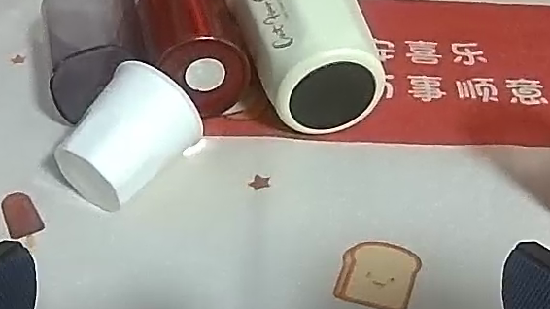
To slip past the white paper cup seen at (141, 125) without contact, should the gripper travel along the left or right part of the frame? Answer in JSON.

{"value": "right"}

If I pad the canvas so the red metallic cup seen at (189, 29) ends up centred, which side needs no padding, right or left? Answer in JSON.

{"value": "right"}

